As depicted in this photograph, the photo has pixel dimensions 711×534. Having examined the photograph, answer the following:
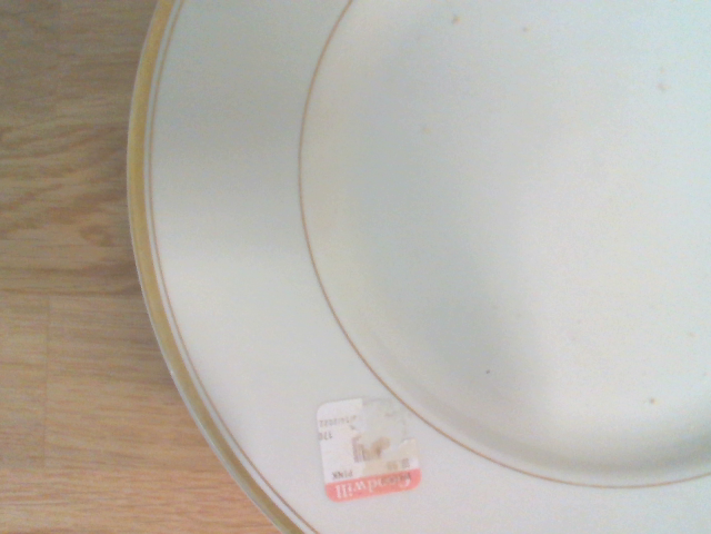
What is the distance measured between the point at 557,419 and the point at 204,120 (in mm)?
127

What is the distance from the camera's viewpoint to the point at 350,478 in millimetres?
178

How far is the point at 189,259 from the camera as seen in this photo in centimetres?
17.7

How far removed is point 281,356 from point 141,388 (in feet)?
0.159

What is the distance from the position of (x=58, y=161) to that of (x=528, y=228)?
138 millimetres

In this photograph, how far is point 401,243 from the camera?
0.192m

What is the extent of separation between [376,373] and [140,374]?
7.0cm

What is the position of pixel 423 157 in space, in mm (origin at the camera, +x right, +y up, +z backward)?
(19, 30, -193)

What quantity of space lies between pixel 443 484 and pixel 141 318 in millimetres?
97

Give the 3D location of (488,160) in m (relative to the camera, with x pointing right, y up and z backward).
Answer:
(0.038, 0.029, -0.193)

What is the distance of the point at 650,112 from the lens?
0.193m

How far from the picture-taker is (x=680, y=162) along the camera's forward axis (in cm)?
19.3

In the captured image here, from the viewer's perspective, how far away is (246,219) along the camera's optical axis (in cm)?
18.0

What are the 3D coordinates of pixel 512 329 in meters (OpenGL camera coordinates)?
(0.044, -0.020, -0.192)

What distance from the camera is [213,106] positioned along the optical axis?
0.181 metres

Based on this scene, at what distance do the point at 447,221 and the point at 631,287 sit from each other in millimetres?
55

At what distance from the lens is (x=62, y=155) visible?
7.85 inches

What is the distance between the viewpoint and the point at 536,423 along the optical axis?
0.190 metres
